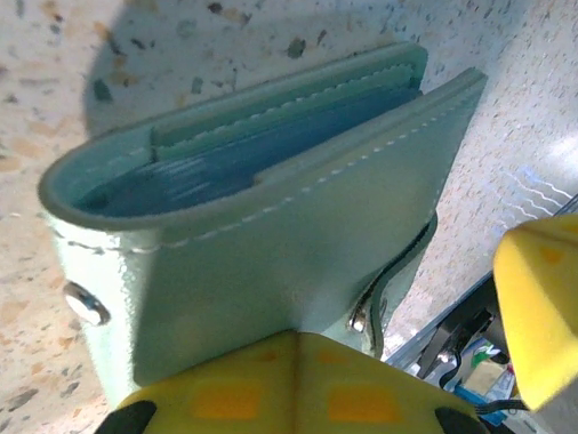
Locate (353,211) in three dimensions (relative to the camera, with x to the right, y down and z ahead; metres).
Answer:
(0.011, -0.001, 0.074)

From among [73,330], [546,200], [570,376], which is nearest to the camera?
[73,330]

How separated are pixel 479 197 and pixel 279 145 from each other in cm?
15.4

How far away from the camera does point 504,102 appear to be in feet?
0.485

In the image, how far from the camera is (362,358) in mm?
79

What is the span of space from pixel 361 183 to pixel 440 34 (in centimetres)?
4.7

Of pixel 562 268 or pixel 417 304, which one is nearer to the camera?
pixel 562 268

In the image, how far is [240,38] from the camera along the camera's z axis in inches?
2.35

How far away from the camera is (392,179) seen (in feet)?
0.254

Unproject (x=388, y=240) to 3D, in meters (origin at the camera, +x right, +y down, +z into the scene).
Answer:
(0.021, 0.005, 0.093)

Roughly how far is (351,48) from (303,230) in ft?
0.113

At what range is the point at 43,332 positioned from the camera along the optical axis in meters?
0.067

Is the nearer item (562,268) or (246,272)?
(246,272)

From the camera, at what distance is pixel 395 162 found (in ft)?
0.243

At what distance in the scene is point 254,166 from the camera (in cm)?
6.4

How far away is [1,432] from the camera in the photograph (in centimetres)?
7.3

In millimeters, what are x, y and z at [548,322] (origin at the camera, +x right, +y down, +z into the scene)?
(55, 22, 95)

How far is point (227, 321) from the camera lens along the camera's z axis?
0.070 metres

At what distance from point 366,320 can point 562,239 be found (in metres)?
0.051

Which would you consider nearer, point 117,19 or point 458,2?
point 117,19

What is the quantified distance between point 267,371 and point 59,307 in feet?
0.110

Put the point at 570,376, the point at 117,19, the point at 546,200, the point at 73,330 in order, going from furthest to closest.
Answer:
1. the point at 546,200
2. the point at 570,376
3. the point at 73,330
4. the point at 117,19

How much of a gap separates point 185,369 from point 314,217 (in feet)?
0.108
